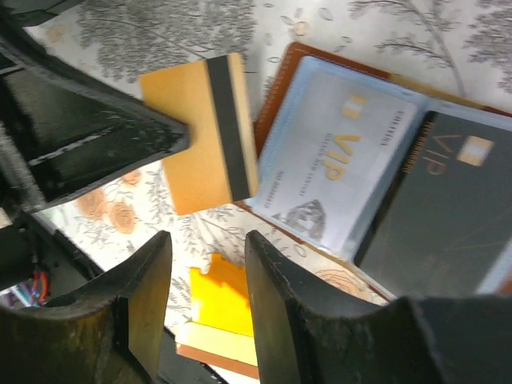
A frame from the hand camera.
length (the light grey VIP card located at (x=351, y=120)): 0.086 m.
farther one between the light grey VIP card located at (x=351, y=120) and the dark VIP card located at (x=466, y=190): The light grey VIP card.
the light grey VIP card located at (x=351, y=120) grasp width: 0.053 m.
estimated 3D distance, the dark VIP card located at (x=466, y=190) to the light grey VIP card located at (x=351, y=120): 0.060 m.
